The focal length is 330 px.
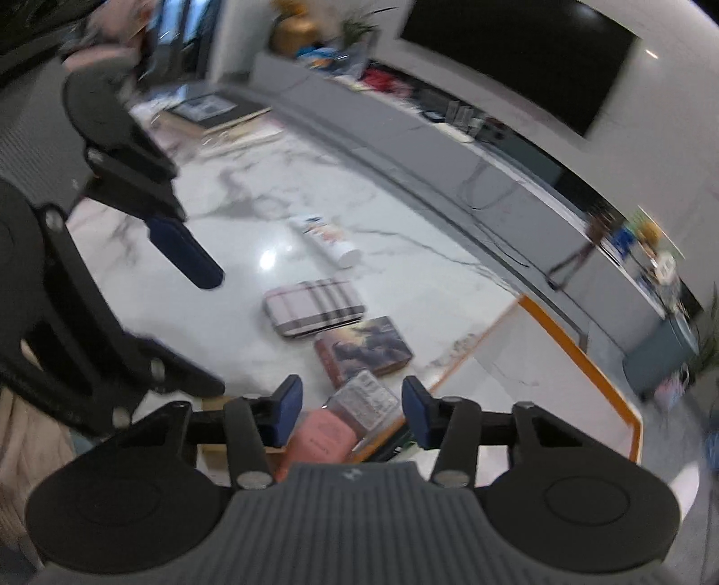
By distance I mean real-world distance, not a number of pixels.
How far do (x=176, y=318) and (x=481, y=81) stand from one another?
1868 mm

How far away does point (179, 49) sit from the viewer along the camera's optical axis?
1.73 m

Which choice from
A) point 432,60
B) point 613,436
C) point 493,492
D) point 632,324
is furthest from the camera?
point 432,60

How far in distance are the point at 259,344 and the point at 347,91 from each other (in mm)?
1898

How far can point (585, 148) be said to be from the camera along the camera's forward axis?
4.192 feet

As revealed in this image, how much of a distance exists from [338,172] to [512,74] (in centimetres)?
137.1

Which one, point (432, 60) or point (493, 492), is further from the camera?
point (432, 60)

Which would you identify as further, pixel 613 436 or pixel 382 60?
pixel 382 60

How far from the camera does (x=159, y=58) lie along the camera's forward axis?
1785mm

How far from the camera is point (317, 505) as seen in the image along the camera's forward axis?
0.05 m

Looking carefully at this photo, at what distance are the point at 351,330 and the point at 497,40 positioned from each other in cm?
175.7

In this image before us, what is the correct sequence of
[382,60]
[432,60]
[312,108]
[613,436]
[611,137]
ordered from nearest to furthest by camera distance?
[613,436], [611,137], [432,60], [382,60], [312,108]

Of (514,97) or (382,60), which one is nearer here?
(514,97)

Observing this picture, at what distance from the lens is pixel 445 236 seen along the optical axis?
0.59 metres

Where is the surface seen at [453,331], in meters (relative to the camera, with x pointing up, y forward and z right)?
(-0.038, 0.432, 0.131)

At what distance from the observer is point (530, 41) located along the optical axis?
1.10 m

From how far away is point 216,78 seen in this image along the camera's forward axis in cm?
204.8

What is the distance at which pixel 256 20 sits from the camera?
1.83 metres

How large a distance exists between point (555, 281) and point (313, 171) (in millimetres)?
1399

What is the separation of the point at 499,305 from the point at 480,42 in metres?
1.60

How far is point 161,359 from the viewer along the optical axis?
0.11 meters

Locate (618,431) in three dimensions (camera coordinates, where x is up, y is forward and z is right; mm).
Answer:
(-144, 270, 295)

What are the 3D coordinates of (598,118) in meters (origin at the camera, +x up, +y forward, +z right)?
(0.879, 1.113, 1.165)
